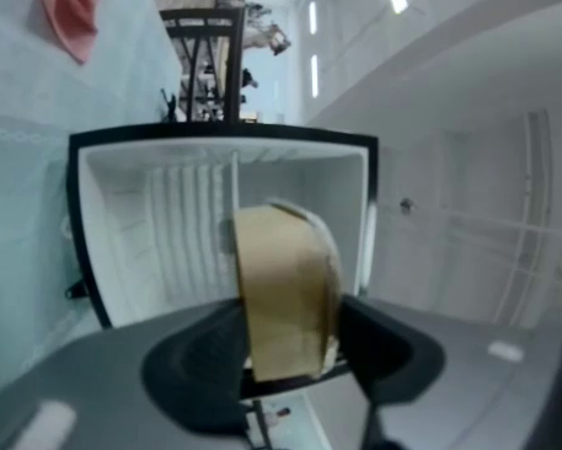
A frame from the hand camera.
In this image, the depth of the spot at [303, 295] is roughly 89 mm.
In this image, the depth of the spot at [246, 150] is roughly 256 mm.
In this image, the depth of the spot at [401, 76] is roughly 951 mm.
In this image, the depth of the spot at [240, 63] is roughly 737 mm.
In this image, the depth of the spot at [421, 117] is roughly 1440 mm.
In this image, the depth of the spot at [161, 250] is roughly 409 mm.
